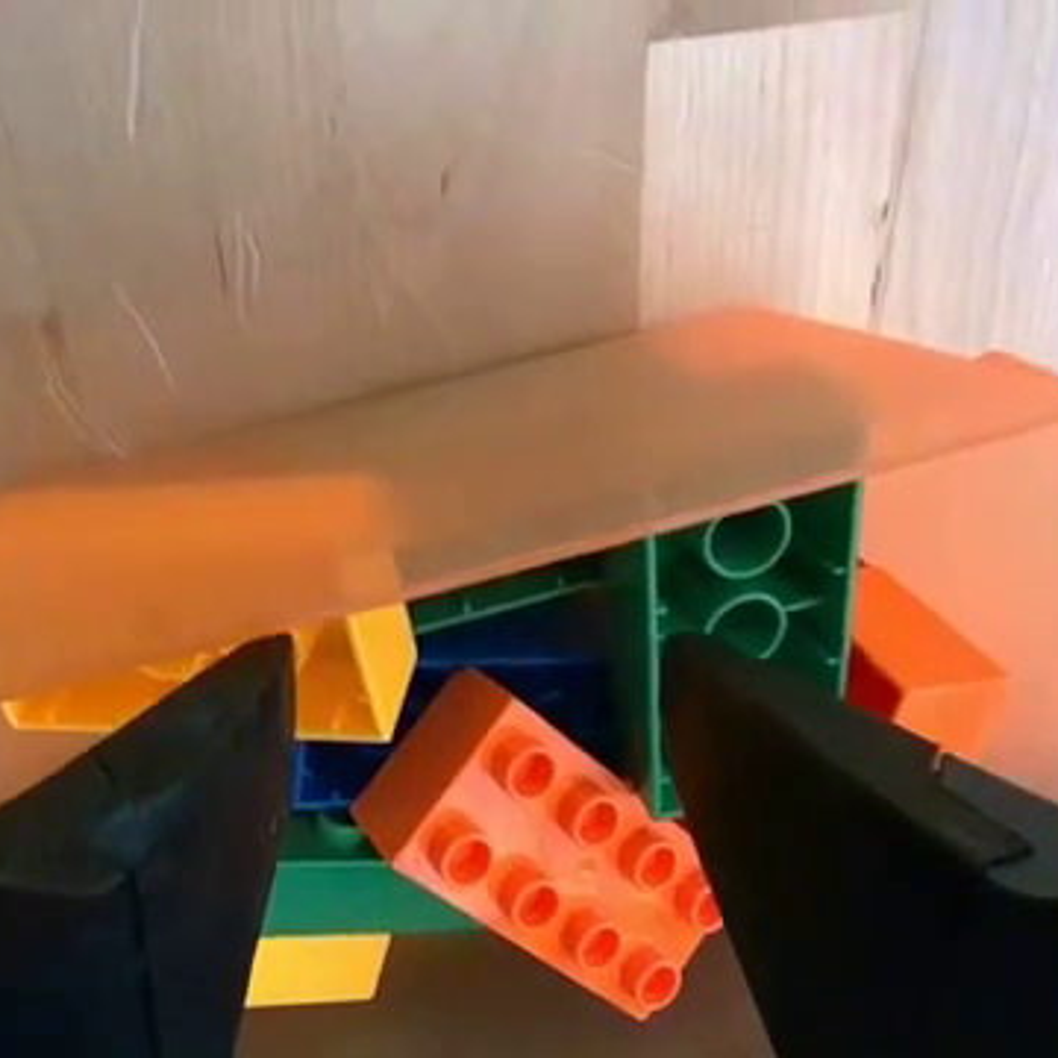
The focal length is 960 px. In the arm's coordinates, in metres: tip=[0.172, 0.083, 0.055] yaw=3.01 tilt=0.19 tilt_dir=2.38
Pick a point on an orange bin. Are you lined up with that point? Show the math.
Orange bin: at (333, 504)
Spot straight below the gripper: (396, 467)
Error right in the picture ≈ -0.015 m
Error up in the picture ≈ 0.015 m, after correcting for the viewing angle (in raw pixels, the point is below the landing spot)
Picture right, in the arm's axes = (cos(yaw), sin(yaw)) = (cos(3.01), sin(3.01)) = (-0.991, 0.131)
Picture up, in the arm's axes = (-sin(yaw), cos(yaw)) = (-0.131, -0.991)
Move = error right × picture right + error up × picture up = -0.015 × (-0.991, 0.131) + 0.015 × (-0.131, -0.991) = (0.013, -0.017) m
Target = tip + move = (0.172, 0.083) + (0.013, -0.017) = (0.185, 0.066) m
Distance to move = √(0.013² + (-0.017)²) = 0.021 m
Lined up (within 0.02 m)? 0.021 ≥ 0.02, so no
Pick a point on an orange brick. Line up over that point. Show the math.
Orange brick: at (542, 839)
Spot straight below the gripper: (396, 467)
Error right in the picture ≈ 0.017 m
Error up in the picture ≈ -0.046 m
Picture right, in the arm's axes = (cos(yaw), sin(yaw)) = (cos(3.01), sin(3.01)) = (-0.991, 0.131)
Picture up, in the arm's axes = (-sin(yaw), cos(yaw)) = (-0.131, -0.991)
Move = error right × picture right + error up × picture up = 0.017 × (-0.991, 0.131) + (-0.046) × (-0.131, -0.991) = (-0.011, 0.048) m
Target = tip + move = (0.172, 0.083) + (-0.011, 0.048) = (0.161, 0.131) m
Distance to move = √((-0.011)² + 0.048²) = 0.049 m
Already lined up (within 0.02 m)? 0.049 ≥ 0.02, so no
